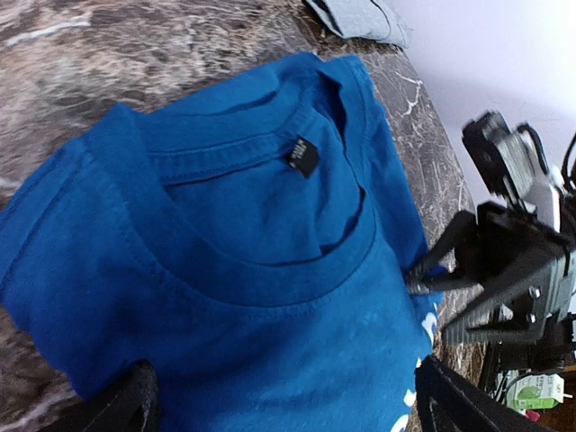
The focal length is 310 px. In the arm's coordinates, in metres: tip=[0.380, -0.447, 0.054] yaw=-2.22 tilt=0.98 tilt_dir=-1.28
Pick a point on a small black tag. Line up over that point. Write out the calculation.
Small black tag: at (303, 157)
Where the gripper would land: (258, 374)
Offset right in the image ≈ 0.029 m
Offset up in the image ≈ 0.099 m
Image right, in the arm's axes = (cos(yaw), sin(yaw)) = (cos(-2.22), sin(-2.22)) = (-0.605, -0.797)
Image up, in the arm's axes = (-sin(yaw), cos(yaw)) = (0.797, -0.605)
Move = offset right × image right + offset up × image up = 0.029 × (-0.605, -0.797) + 0.099 × (0.797, -0.605) = (0.061, -0.083) m
Target = tip + move = (0.380, -0.447) + (0.061, -0.083) = (0.441, -0.530) m
Length of the move = √(0.061² + (-0.083)²) = 0.103 m
Lined up before the move (within 0.02 m)? 0.103 ≥ 0.02, so no
